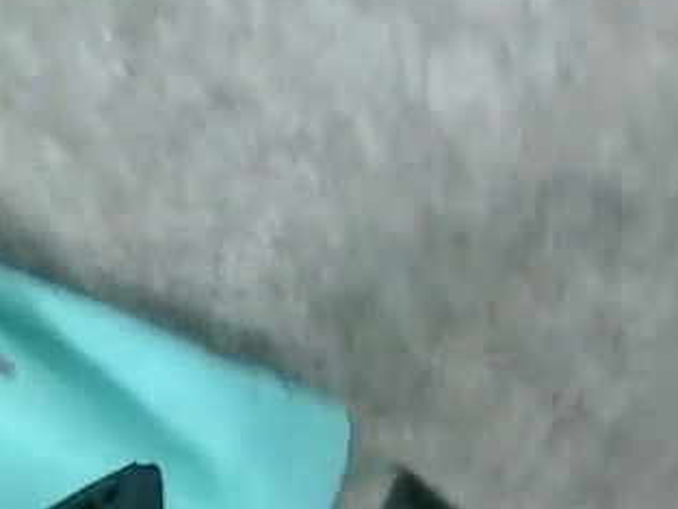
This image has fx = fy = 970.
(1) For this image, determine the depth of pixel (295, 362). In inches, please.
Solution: The distance between the lens and pixel (295, 362) is 6.7 in.
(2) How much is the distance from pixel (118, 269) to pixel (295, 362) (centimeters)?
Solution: Measured in 3D, the distance from pixel (118, 269) to pixel (295, 362) is 3.5 cm.
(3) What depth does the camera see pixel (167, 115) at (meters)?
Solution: The estimated depth of pixel (167, 115) from the camera is 0.156 m.
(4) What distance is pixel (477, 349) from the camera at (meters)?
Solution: Pixel (477, 349) is at a depth of 0.175 m.
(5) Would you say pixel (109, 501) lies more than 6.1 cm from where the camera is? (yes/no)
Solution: yes
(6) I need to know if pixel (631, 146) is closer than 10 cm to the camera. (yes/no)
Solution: no
